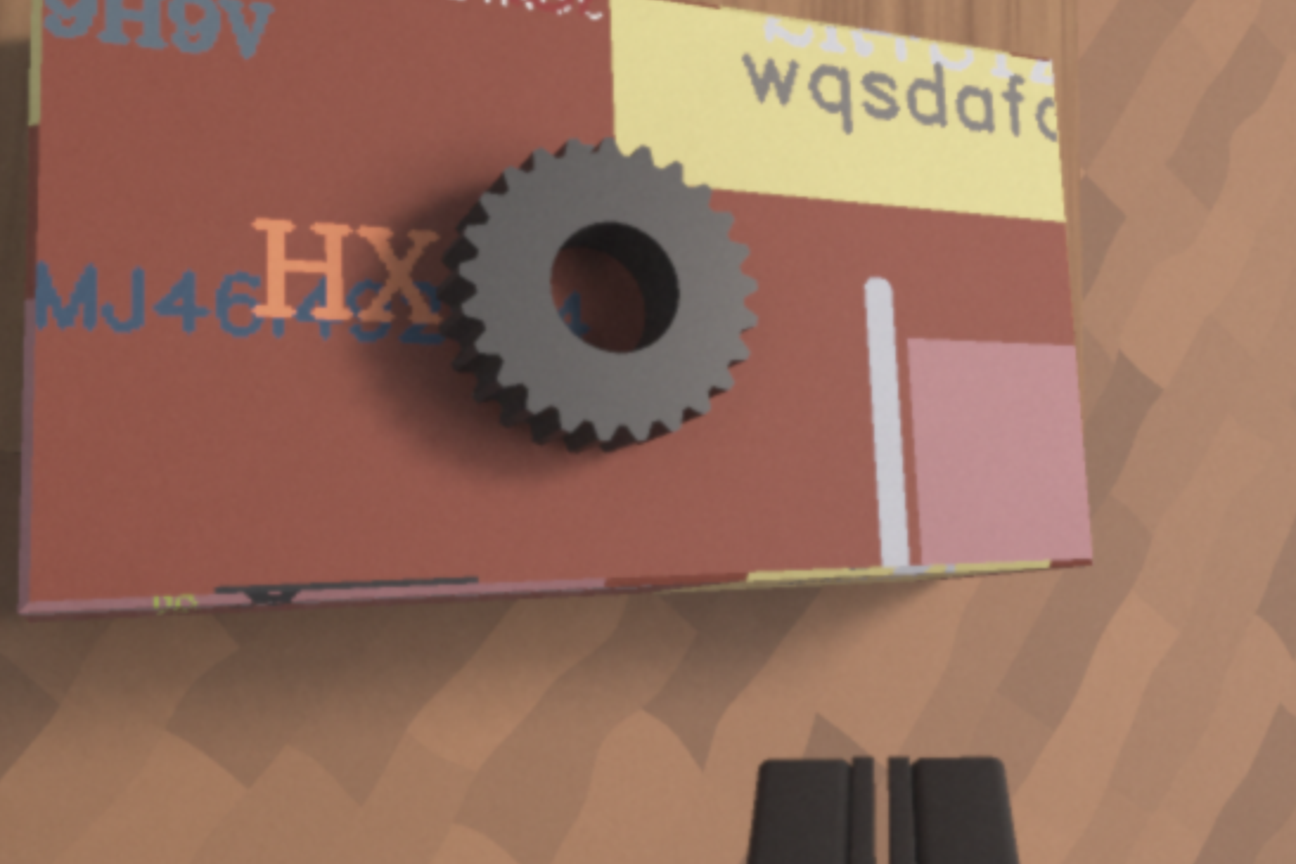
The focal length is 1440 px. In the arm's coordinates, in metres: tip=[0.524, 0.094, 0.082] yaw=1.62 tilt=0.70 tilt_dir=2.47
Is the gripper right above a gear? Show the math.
Gear: at (648, 247)
Going straight down, the gripper lands at: (545, 773)
Gap right in the image ≈ -0.002 m
Gap up in the image ≈ 0.051 m
Image right, in the arm's axes = (cos(yaw), sin(yaw)) = (cos(1.62), sin(1.62)) = (-0.049, 0.999)
Image up, in the arm's axes = (-sin(yaw), cos(yaw)) = (-0.999, -0.049)
Move = gap right · image right + gap up · image up = -0.002 · (-0.049, 0.999) + 0.051 · (-0.999, -0.049) = (-0.051, -0.004) m
Goal = tip + move = (0.524, 0.094) + (-0.051, -0.004) = (0.473, 0.090) m
Distance to move = √((-0.051)² + (-0.004)²) = 0.051 m
Lined up (within 0.02 m)? 0.051 ≥ 0.02, so no
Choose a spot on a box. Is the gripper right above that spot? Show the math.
Box: at (330, 200)
Going straight down, the gripper lands at: (545, 773)
Gap right in the image ≈ -0.030 m
Gap up in the image ≈ 0.055 m
Image right, in the arm's axes = (cos(yaw), sin(yaw)) = (cos(1.62), sin(1.62)) = (-0.049, 0.999)
Image up, in the arm's axes = (-sin(yaw), cos(yaw)) = (-0.999, -0.049)
Move = gap right · image right + gap up · image up = -0.030 · (-0.049, 0.999) + 0.055 · (-0.999, -0.049) = (-0.053, -0.033) m
Goal = tip + move = (0.524, 0.094) + (-0.053, -0.033) = (0.471, 0.061) m
Distance to move = √((-0.053)² + (-0.033)²) = 0.062 m
Lined up (within 0.02 m)? 0.062 ≥ 0.02, so no
